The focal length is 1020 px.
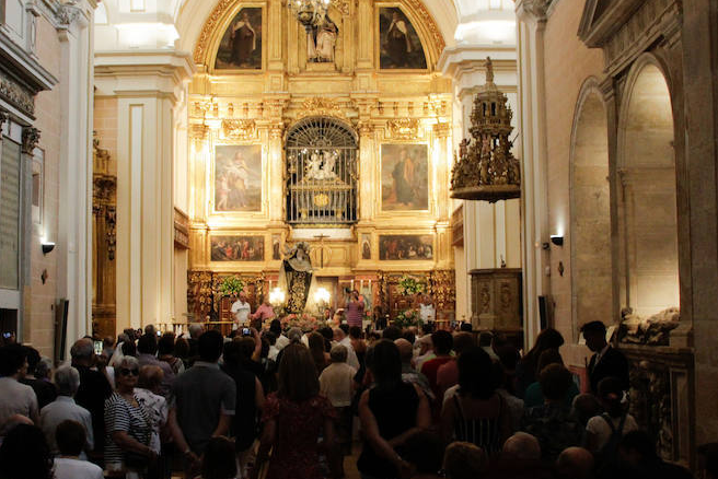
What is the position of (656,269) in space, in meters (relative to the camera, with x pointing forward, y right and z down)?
(11.69, 3.38, 0.34)

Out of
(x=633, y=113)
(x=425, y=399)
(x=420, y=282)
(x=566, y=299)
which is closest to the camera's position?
(x=425, y=399)

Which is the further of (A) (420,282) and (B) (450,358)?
(A) (420,282)

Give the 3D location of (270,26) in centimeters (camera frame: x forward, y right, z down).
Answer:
(3053, -265, -640)

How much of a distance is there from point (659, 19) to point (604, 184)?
4.61 m

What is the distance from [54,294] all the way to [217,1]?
16.4 m

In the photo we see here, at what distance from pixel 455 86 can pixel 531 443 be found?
2316 centimetres

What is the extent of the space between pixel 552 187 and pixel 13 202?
8.04 m

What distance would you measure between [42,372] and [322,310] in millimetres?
18749

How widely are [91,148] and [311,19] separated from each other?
9.86 m

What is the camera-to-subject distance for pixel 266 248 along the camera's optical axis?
29.7m

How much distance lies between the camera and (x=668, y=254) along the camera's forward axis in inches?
463

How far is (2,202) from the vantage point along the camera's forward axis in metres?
13.4

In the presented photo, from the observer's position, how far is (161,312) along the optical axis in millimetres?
24690

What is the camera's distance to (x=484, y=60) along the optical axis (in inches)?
987

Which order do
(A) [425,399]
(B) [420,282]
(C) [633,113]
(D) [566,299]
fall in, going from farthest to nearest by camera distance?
1. (B) [420,282]
2. (D) [566,299]
3. (C) [633,113]
4. (A) [425,399]

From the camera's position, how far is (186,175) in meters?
29.3

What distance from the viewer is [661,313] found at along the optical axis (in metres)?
10.4

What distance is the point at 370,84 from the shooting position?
30298 millimetres

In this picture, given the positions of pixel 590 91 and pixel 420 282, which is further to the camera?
pixel 420 282

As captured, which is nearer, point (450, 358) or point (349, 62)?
point (450, 358)

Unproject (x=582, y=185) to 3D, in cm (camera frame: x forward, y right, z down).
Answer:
(1438, 314, -76)

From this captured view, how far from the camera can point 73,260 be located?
16442mm
